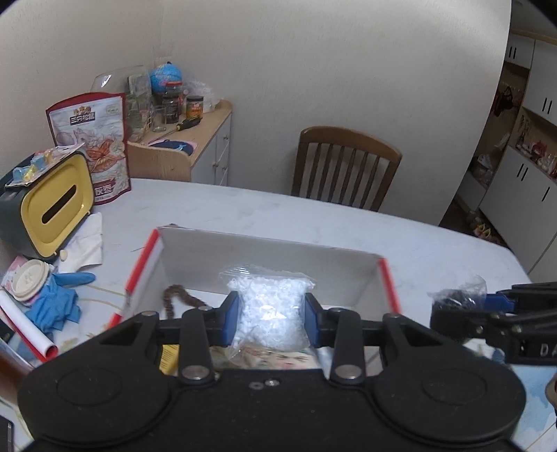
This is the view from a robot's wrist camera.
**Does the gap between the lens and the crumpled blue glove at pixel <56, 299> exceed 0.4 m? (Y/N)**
N

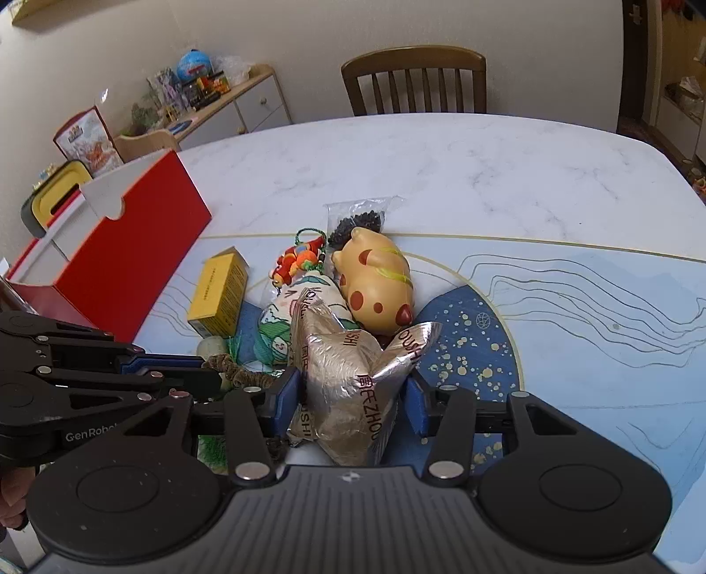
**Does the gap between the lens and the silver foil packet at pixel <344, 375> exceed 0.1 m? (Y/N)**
Y

